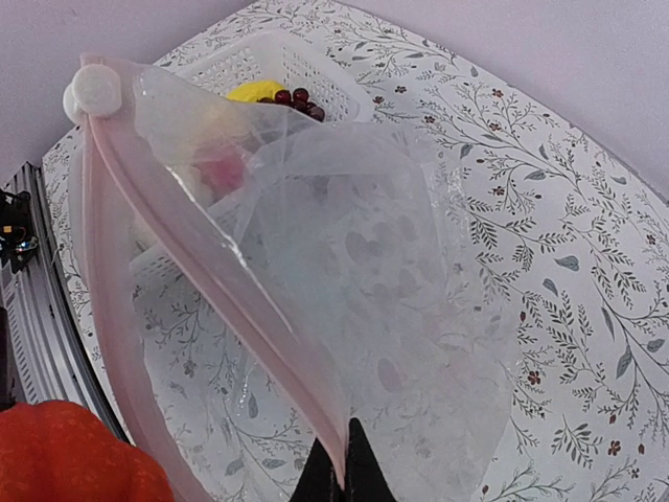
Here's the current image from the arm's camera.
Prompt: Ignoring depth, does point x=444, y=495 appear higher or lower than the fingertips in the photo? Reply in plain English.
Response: Point x=444, y=495 is lower in the photo.

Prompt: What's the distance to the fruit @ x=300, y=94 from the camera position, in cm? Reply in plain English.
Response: Estimated at 40.5 cm.

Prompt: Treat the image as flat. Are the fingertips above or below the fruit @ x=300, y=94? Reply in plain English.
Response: The fingertips appear below the fruit @ x=300, y=94 in the image.

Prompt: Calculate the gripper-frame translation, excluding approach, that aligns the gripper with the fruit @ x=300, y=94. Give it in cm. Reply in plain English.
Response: Needs 4.3 cm to the left and 8.5 cm up to point at the fruit @ x=300, y=94.

